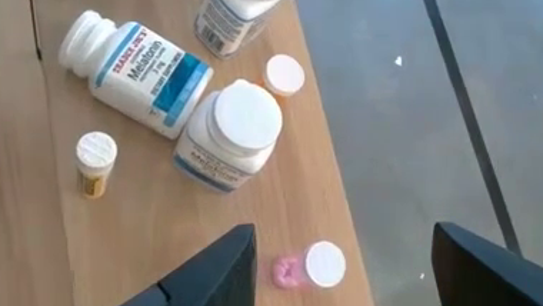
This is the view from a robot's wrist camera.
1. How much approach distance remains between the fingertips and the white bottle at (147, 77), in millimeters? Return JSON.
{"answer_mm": 182}
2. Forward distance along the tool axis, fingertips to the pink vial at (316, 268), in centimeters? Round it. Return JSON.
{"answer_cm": 13}
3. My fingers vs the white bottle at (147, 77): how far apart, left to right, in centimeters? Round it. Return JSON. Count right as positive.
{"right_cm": -11}
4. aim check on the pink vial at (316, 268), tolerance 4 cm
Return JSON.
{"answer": false}
